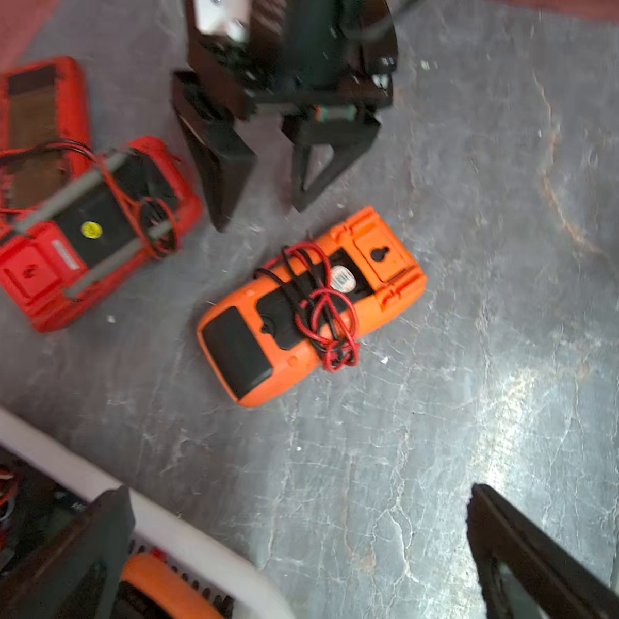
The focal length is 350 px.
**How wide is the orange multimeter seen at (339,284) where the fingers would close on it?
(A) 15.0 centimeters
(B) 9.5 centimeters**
B

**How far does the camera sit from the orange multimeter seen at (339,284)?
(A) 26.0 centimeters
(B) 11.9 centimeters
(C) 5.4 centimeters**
A

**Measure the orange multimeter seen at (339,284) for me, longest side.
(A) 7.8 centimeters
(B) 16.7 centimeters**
B

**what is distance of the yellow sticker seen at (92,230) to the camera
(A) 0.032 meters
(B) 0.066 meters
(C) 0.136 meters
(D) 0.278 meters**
D

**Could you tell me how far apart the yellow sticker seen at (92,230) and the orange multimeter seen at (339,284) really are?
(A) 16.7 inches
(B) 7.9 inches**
B

